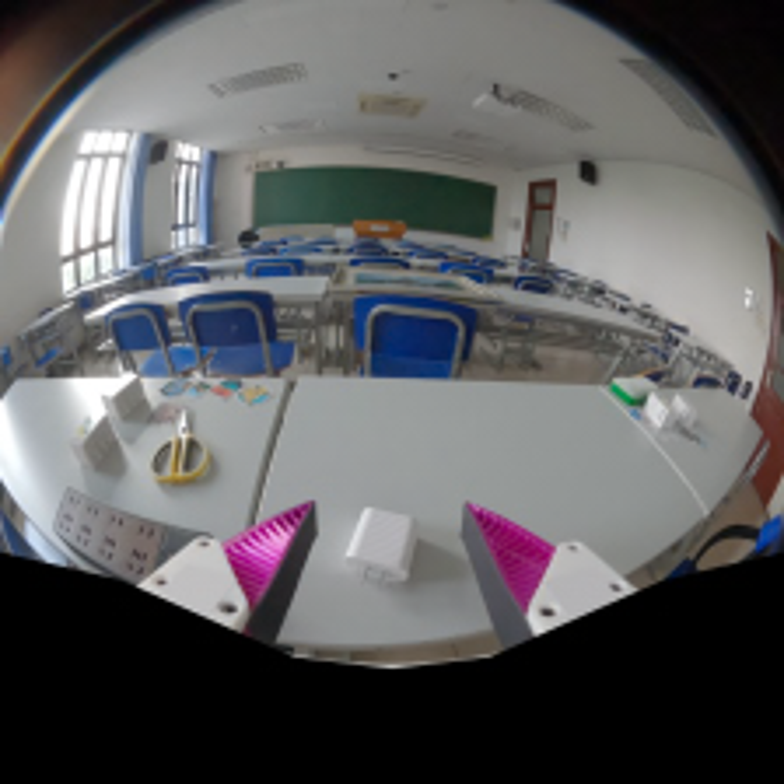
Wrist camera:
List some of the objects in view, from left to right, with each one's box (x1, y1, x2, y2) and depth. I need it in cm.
- yellow scissors: [150, 410, 210, 483]; 28.6 cm
- blue chair: [164, 266, 210, 287]; 151.2 cm
- blue chair: [178, 290, 294, 378]; 95.0 cm
- blue curtain: [200, 150, 217, 245]; 411.4 cm
- blue chair: [245, 256, 304, 276]; 167.6 cm
- green chalkboard: [256, 168, 497, 238]; 602.3 cm
- small white box: [346, 508, 416, 581]; 22.1 cm
- blue chair: [354, 294, 476, 378]; 93.4 cm
- brown door: [522, 178, 556, 262]; 514.2 cm
- black wall speaker: [581, 161, 598, 186]; 328.6 cm

